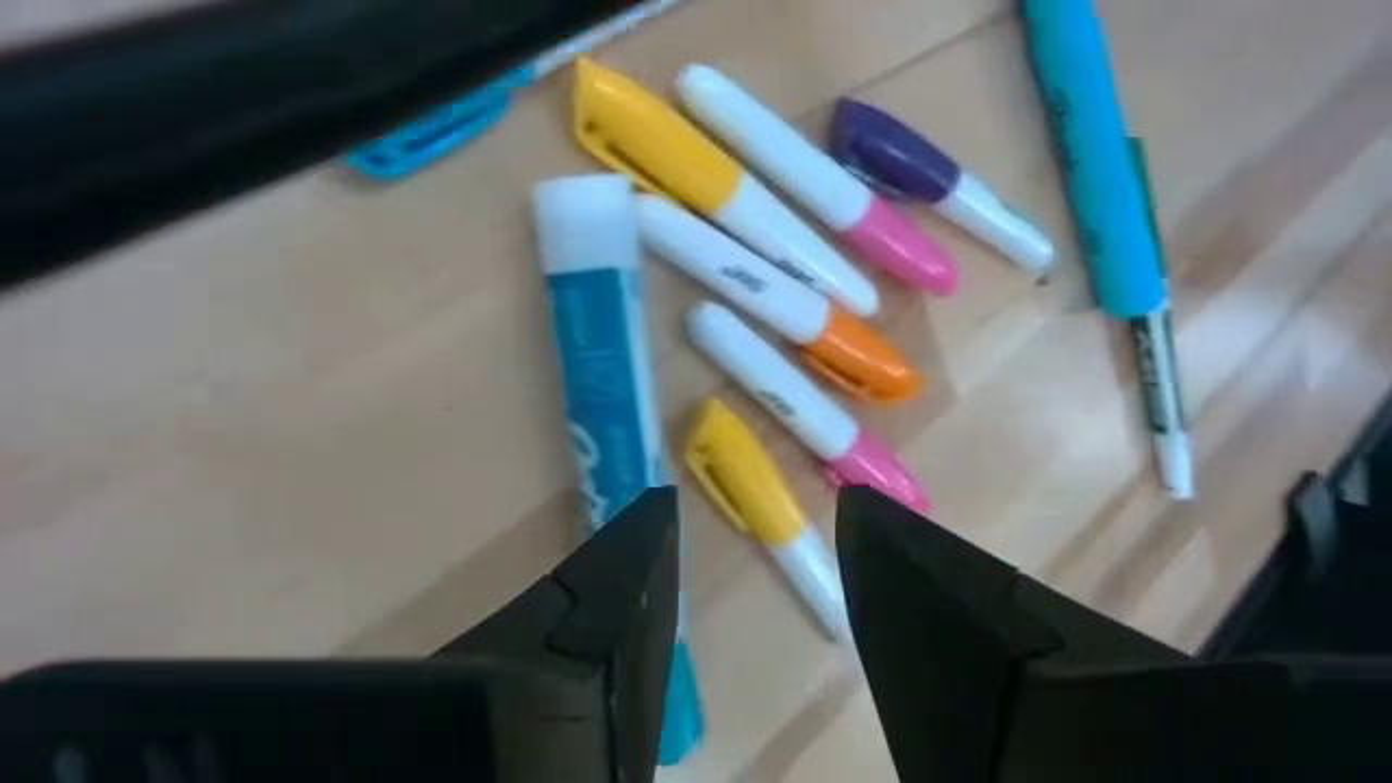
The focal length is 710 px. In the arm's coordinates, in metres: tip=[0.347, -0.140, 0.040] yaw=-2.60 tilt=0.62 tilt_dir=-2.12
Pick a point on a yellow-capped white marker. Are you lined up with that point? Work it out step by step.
Yellow-capped white marker: pixel (757, 499)
Where the gripper would land if lowered vertically: (626, 473)
Error right in the picture ~ 0.029 m
Error up in the picture ~ -0.008 m
Picture right, in the arm's axes = (cos(yaw), sin(yaw)) = (cos(-2.60), sin(-2.60)) = (-0.857, -0.516)
Picture up, in the arm's axes = (-sin(yaw), cos(yaw)) = (0.516, -0.857)
Move = error right * picture right + error up * picture up = 0.029 * (-0.857, -0.516) + (-0.008) * (0.516, -0.857) = (-0.029, -0.008) m
Target = tip + move = (0.347, -0.140) + (-0.029, -0.008) = (0.318, -0.148) m
Distance to move = sqrt((-0.029)**2 + (-0.008)**2) = 0.030 m
Lined up (within 0.02 m)? 0.030 >= 0.02, so no
